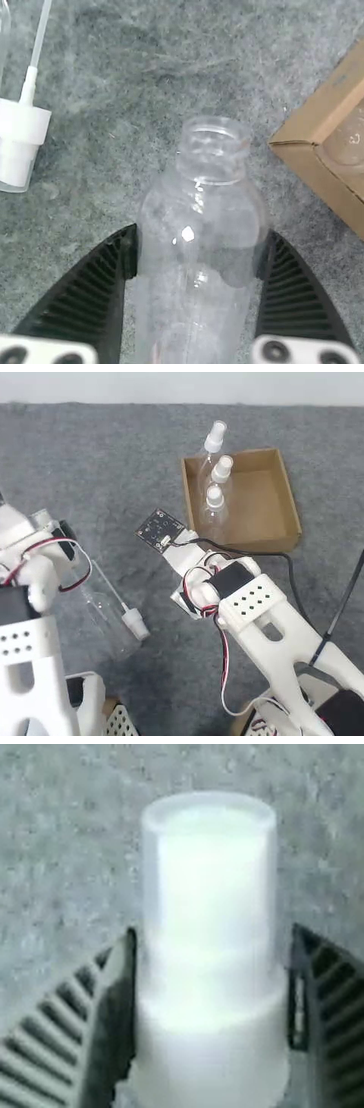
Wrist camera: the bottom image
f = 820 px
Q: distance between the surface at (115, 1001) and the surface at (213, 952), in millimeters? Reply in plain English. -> That's roughly 16 millimetres.
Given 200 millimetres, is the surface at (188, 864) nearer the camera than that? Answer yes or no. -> yes
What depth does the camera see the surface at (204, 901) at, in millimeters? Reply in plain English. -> Approximately 119 millimetres.
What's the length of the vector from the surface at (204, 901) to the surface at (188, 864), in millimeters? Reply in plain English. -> approx 6 millimetres
